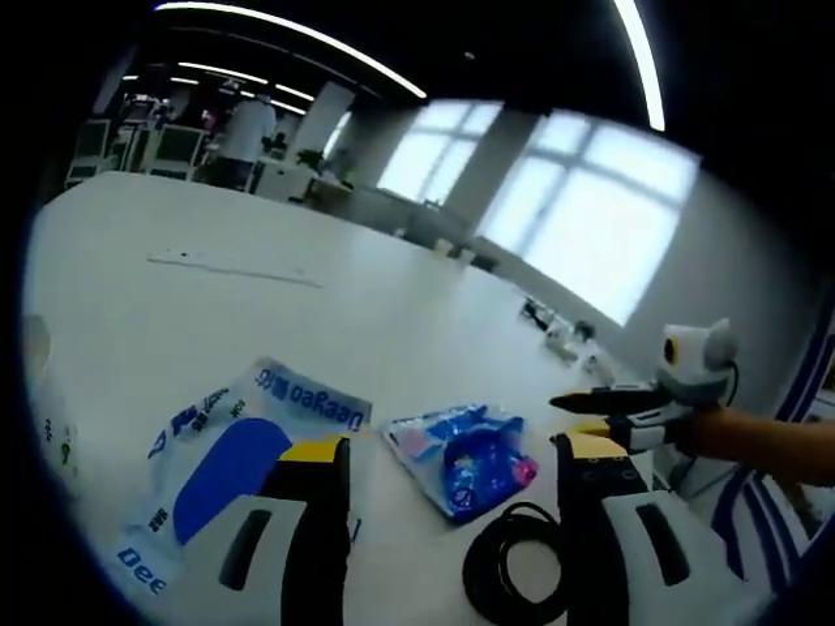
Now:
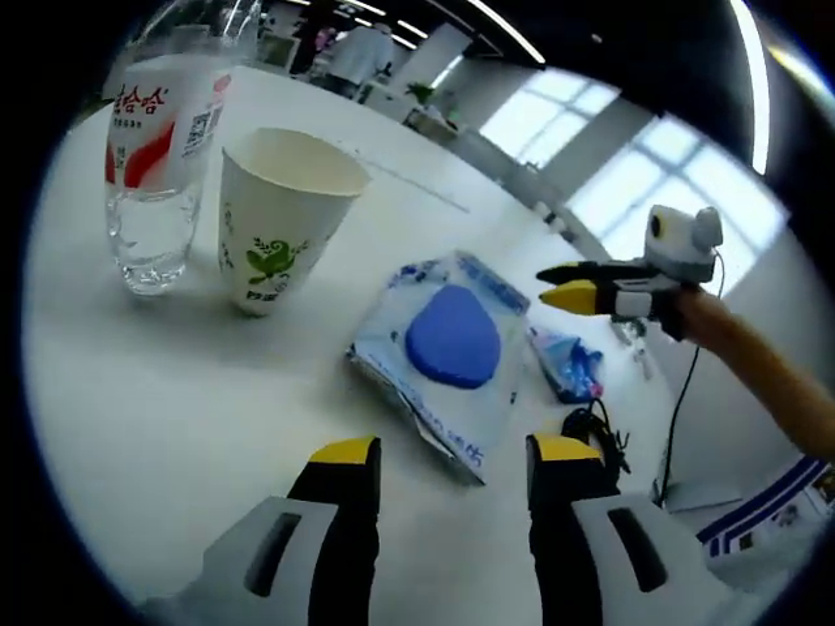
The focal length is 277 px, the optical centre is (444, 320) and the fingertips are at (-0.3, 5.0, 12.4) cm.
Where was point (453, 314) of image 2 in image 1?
[236, 462]
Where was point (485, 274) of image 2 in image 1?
[297, 385]
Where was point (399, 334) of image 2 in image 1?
[168, 512]
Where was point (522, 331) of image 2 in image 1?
[372, 448]
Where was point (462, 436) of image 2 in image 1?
out of view
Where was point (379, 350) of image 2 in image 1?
[138, 541]
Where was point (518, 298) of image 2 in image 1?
[351, 404]
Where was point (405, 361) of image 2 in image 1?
[172, 546]
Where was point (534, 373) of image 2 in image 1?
[405, 502]
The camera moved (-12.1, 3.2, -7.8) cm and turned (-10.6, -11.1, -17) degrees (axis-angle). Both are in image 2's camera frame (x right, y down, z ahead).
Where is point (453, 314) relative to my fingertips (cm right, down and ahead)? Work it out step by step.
In image 1: (236, 462)
Lens distortion: too large to triangulate
Depth ≈ 22.0 cm
Right of the camera = (x - centre x) × depth / focal length = (453 - 444) × 22.0 / 277 = 0.7 cm
Down from the camera = (y - centre y) × depth / focal length = (314 - 320) × 22.0 / 277 = -0.5 cm
Offset = (right, down, depth) - fingertips = (0.7, -0.5, 22.0) - (-0.3, 5.0, 12.4) = (1.0, -5.5, 9.6) cm
Is that point where the fingertips would close? no
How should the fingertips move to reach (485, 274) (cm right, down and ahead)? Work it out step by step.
In image 1: (297, 385)
Lens distortion: too large to triangulate
Depth ≈ 28.5 cm
Right of the camera ≈ 4.4 cm
Down from the camera ≈ -4.8 cm
Offset = (right, down, depth) - fingertips = (4.4, -4.8, 28.5) - (-0.3, 5.0, 12.4) = (4.7, -9.8, 16.1) cm
Is that point where the fingertips would close? no
